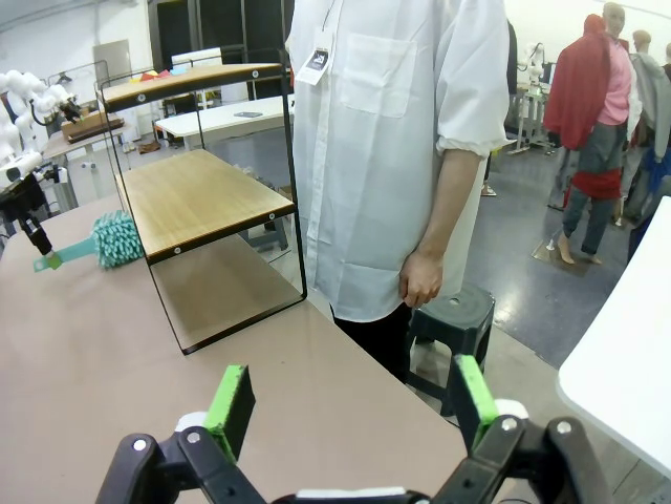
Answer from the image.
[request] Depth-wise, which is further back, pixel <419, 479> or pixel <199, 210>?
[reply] pixel <199, 210>
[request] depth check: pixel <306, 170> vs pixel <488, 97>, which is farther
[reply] pixel <306, 170>
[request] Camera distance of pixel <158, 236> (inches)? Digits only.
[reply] 17
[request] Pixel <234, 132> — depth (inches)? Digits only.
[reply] 71
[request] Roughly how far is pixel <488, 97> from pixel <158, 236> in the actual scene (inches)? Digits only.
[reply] 20
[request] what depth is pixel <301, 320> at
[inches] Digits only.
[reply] 22
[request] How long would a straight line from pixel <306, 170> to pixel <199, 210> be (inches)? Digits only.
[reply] 12
